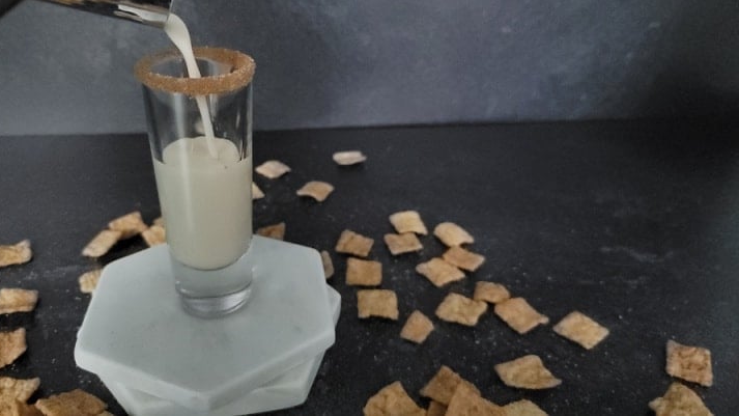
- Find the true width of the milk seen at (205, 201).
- ~0.033 m
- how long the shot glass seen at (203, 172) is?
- ~0.095 m
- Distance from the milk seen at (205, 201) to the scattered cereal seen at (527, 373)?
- ~0.139 m
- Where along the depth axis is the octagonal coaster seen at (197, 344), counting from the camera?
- ~0.307 m
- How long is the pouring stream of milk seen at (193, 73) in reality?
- ~0.051 m
